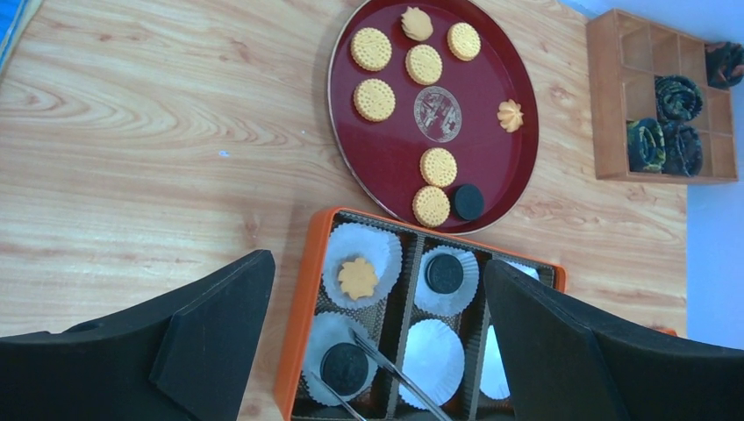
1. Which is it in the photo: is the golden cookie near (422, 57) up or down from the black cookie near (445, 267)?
Up.
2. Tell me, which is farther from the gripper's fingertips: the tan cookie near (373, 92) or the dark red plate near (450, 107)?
The dark red plate.
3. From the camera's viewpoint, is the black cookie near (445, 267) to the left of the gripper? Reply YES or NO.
NO.
